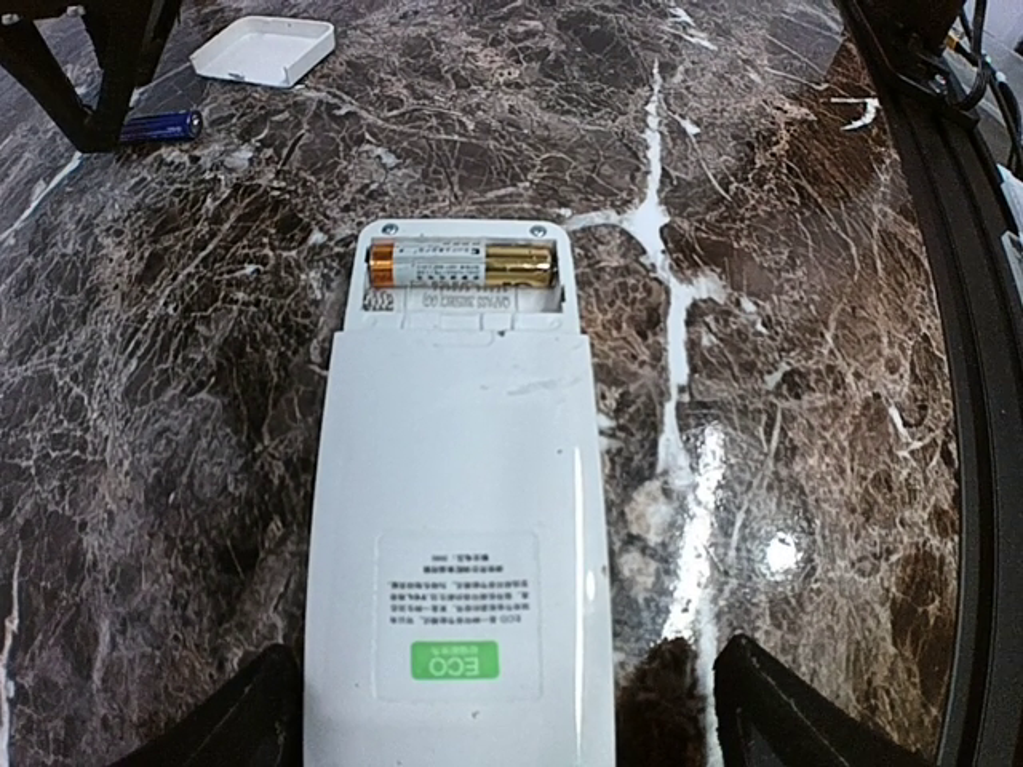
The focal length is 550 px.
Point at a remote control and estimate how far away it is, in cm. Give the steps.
Position in the image: (464, 528)
Edges: (315, 492), (603, 492)
Size in pixels = 603 - 315 = 288 px
Physical size ~ 5.3 cm
Distance from the camera = focal length * physical size / size in pixels = 550 * 5.3 / 288 = 10.1 cm
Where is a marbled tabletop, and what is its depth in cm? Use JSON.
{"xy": [768, 321], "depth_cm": 13.9}
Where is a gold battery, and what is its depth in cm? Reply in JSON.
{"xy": [464, 262], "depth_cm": 12.3}
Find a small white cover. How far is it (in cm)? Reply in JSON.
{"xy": [264, 50], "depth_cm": 18.1}
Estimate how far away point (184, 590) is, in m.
0.102
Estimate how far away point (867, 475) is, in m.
0.121
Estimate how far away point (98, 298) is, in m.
0.133
